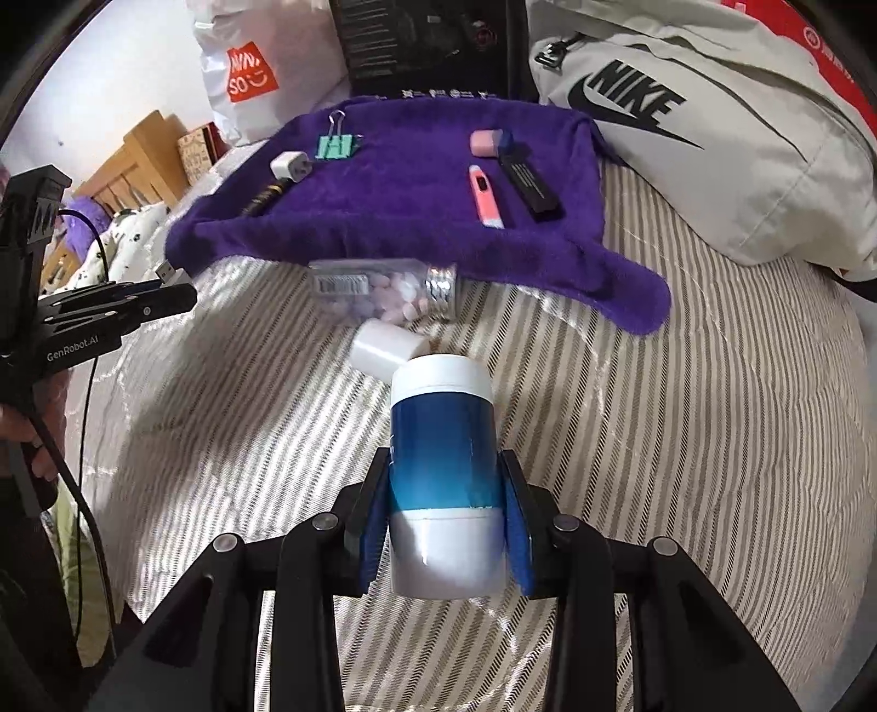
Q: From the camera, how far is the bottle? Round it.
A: 9 cm
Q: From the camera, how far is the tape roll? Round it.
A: 15 cm
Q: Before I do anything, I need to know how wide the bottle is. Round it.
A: 3 cm
